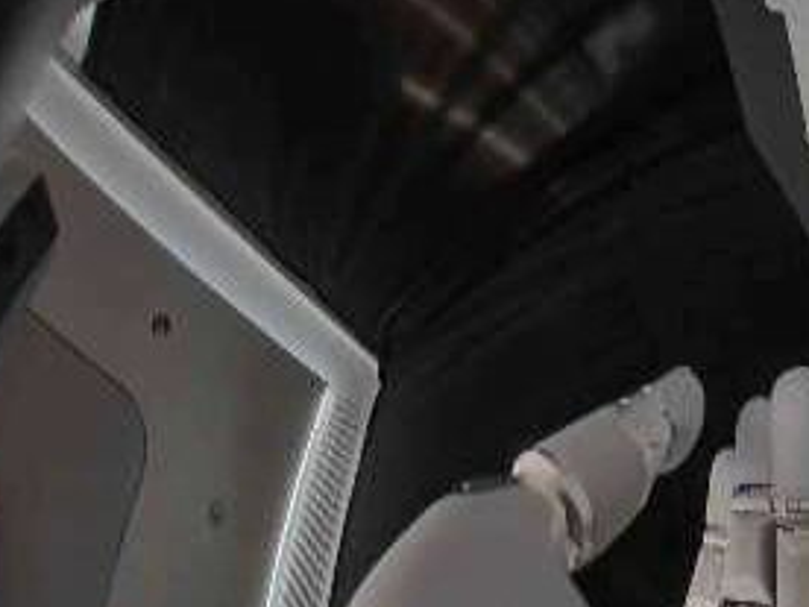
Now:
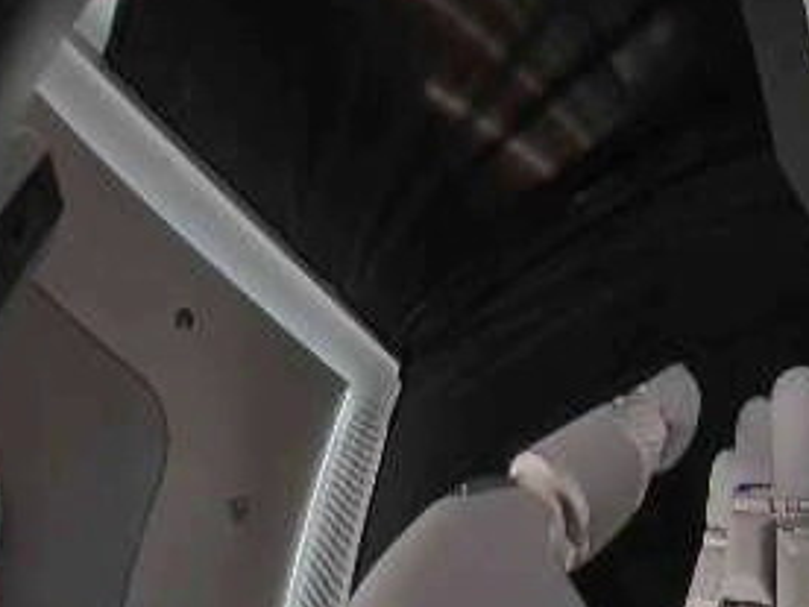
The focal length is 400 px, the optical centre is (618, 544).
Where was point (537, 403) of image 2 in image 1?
[512, 394]
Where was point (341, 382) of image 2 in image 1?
[319, 382]
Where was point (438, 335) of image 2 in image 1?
[416, 333]
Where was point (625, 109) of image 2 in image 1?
[598, 96]
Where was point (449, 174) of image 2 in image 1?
[423, 168]
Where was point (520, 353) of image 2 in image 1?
[495, 346]
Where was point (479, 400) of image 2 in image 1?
[455, 395]
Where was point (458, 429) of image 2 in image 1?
[435, 425]
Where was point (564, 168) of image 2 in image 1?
[539, 157]
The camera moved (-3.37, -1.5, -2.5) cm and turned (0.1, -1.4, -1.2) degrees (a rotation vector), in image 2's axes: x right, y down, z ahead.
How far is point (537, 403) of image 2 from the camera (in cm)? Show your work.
Match in image 1: (512, 394)
Lens distortion: too large to triangulate
Estimated depth ≈ 105.6 cm
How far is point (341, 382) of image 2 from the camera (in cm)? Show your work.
Match in image 1: (319, 382)
Lens distortion: too large to triangulate
Estimated depth ≈ 147.7 cm
